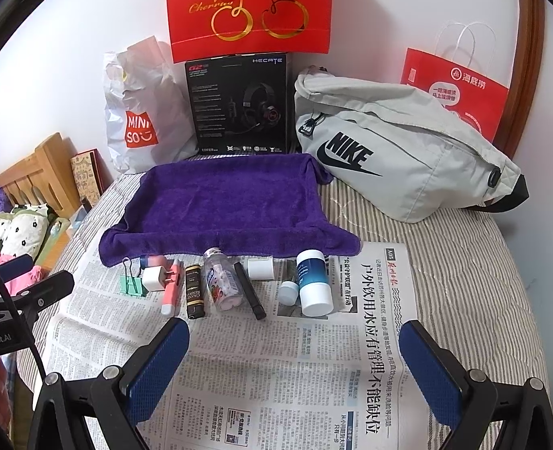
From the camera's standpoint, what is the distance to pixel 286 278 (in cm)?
31.2

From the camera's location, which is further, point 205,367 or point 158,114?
point 158,114

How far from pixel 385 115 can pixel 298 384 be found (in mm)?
398

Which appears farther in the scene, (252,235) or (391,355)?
(252,235)

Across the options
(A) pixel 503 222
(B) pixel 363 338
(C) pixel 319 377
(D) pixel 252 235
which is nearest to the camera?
(C) pixel 319 377

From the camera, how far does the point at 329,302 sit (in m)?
0.255

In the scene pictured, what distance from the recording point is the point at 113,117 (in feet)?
1.452

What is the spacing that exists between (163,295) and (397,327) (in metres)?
0.305

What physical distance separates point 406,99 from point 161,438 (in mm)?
569

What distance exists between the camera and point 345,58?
17.19 inches

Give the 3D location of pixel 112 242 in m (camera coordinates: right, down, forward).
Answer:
(-0.263, 0.020, 0.331)

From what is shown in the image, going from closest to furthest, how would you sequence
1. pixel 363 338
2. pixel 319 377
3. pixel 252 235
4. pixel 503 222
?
pixel 319 377 < pixel 363 338 < pixel 252 235 < pixel 503 222

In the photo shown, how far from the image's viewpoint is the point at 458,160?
0.261 meters

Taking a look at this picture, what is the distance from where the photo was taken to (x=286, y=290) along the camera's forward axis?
279 mm

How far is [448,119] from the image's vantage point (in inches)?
10.48

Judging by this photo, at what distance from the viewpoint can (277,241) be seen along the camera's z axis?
32.6 centimetres

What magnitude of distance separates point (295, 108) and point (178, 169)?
10.61 inches

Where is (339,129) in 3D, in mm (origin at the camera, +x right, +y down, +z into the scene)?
(108, -172, 408)

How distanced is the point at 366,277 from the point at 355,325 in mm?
69

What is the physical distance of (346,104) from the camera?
0.398 m

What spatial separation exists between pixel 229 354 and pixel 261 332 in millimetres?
46

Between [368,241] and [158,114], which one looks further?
[158,114]

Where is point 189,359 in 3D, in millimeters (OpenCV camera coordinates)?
(-98, 143, 228)
